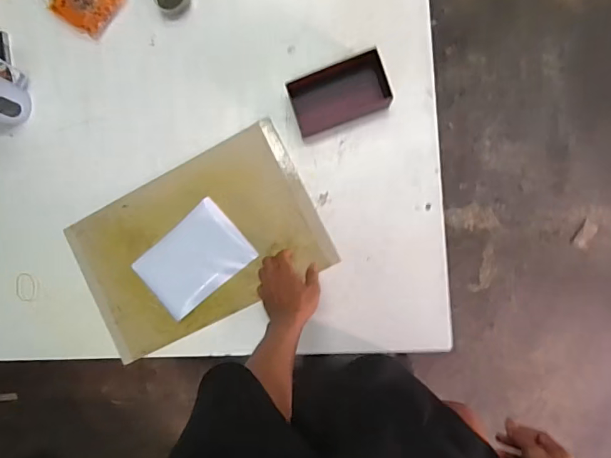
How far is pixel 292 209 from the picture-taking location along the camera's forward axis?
2.648ft

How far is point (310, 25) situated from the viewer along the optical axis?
816 mm

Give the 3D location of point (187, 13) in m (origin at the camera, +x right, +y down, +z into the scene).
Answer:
(-0.222, -0.398, 0.830)

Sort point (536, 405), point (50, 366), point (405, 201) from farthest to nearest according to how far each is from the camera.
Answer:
1. point (50, 366)
2. point (536, 405)
3. point (405, 201)

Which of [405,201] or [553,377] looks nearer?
[405,201]

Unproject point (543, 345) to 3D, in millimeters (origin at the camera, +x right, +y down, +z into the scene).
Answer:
(705, 357, 1444)

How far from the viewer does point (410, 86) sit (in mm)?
794

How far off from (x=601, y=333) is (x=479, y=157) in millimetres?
627

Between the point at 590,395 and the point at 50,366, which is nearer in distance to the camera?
the point at 590,395

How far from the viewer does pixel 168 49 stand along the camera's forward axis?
2.722 ft

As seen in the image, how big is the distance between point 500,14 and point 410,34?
0.888 metres

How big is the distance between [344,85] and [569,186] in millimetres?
1009

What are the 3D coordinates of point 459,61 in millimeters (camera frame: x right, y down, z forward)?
(468, -519, 1504)

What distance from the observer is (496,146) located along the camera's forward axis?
1.474 metres

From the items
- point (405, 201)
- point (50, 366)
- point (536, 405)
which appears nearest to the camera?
point (405, 201)

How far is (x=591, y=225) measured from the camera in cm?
145.8

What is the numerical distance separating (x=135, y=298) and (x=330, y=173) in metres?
0.430

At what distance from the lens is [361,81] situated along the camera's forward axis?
2.491 feet

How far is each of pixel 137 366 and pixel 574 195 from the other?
154.2 cm

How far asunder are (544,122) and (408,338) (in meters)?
1.032

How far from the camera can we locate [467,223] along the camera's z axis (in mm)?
1473

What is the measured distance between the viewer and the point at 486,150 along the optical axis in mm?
1472

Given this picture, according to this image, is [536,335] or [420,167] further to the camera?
[536,335]
